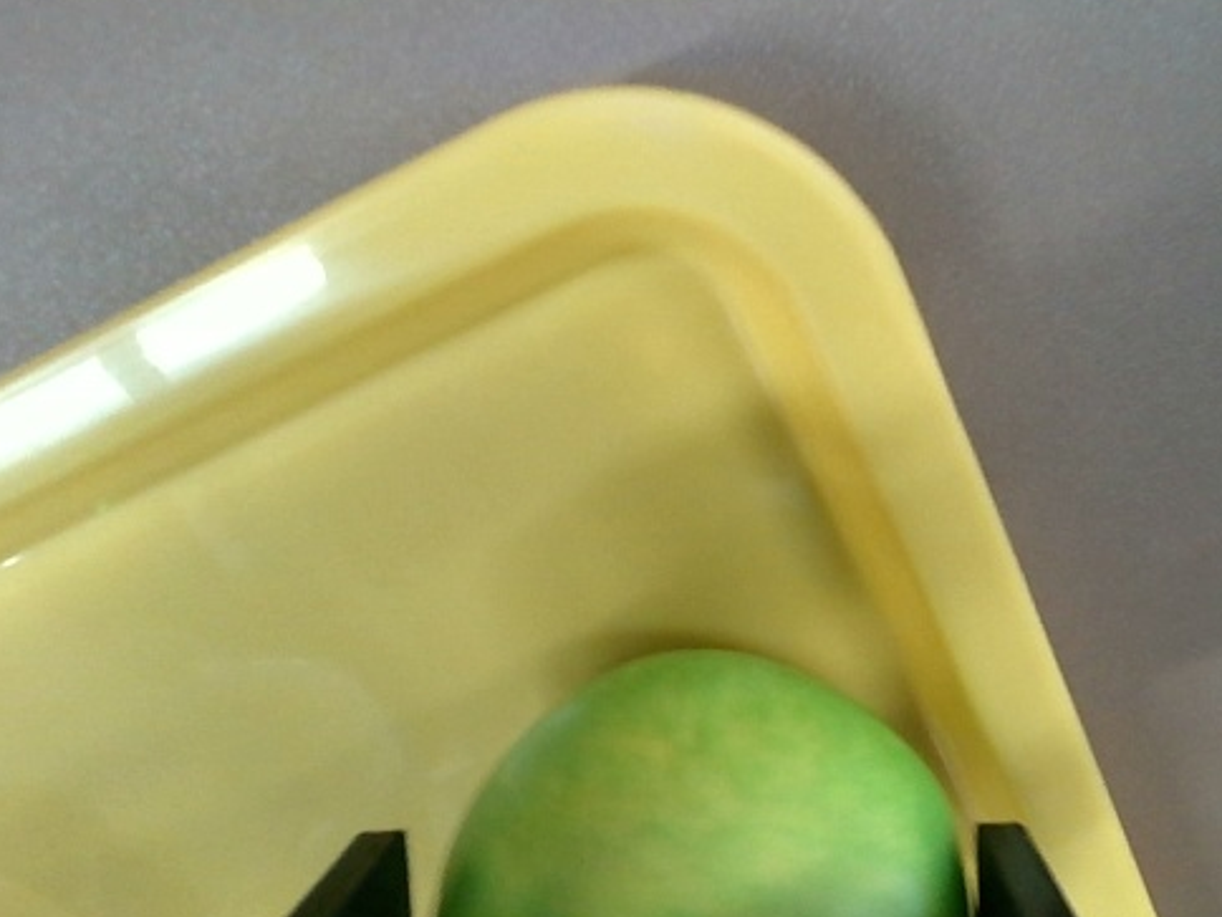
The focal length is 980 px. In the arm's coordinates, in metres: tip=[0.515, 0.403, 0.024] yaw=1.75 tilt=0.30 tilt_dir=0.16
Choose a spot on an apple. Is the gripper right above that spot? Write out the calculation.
Apple: pixel (705, 870)
Going straight down, the gripper lands at: (701, 750)
Offset right in the picture: about 0.004 m
Offset up in the picture: about 0.029 m (as if seen from straight overhead; perspective puts the point's pixel below the landing spot)
Picture right, in the arm's axes = (cos(yaw), sin(yaw)) = (cos(1.75), sin(1.75)) = (-0.178, 0.984)
Picture up, in the arm's axes = (-sin(yaw), cos(yaw)) = (-0.984, -0.178)
Move = offset right * picture right + offset up * picture up = 0.004 * (-0.178, 0.984) + 0.029 * (-0.984, -0.178) = (-0.029, -0.001) m
Goal = tip + move = (0.515, 0.403) + (-0.029, -0.001) = (0.486, 0.402) m
Distance to move = sqrt((-0.029)^2 + (-0.001)^2) = 0.029 m
Lined up (within 0.02 m)? 0.029 >= 0.02, so no
